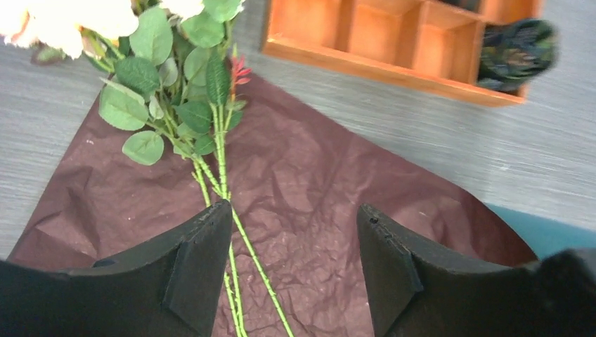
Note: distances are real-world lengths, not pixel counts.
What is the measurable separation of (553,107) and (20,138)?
0.695 m

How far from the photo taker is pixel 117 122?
0.281 metres

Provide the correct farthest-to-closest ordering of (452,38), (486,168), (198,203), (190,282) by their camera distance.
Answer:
(486,168) → (452,38) → (198,203) → (190,282)

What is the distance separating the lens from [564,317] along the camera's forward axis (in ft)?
0.122

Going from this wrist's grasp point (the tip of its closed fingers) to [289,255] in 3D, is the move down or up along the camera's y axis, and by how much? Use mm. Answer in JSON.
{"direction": "down", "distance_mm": 84}

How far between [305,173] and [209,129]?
121mm

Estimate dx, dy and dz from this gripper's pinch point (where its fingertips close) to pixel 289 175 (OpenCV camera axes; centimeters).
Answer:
(-0.7, -1.2, 21.1)

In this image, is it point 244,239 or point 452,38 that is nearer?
point 244,239

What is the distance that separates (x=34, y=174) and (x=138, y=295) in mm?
322

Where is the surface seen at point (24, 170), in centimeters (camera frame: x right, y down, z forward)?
(-26.4, 0.0, 29.0)

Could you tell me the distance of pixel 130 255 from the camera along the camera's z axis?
7.9 cm

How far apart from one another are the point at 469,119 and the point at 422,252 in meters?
0.418

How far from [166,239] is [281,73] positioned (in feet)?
0.958

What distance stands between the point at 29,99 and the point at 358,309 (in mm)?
421

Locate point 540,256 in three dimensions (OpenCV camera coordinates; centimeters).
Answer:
(21.8, 7.8, 27.0)

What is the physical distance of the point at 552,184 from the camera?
48.3 centimetres

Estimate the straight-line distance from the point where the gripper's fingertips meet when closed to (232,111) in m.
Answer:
0.202

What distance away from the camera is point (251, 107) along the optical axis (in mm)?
343

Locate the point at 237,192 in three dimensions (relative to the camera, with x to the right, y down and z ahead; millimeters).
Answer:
(-68, 24, 346)

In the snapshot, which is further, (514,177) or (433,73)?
(514,177)

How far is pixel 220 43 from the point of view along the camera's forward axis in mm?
295

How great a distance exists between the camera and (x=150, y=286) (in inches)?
2.62

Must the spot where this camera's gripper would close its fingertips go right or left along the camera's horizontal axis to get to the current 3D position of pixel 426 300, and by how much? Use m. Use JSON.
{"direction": "right", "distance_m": 0.031}

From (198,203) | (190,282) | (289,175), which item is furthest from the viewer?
(289,175)

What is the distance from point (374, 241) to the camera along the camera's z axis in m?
0.112

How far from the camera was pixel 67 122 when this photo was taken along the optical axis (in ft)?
0.973
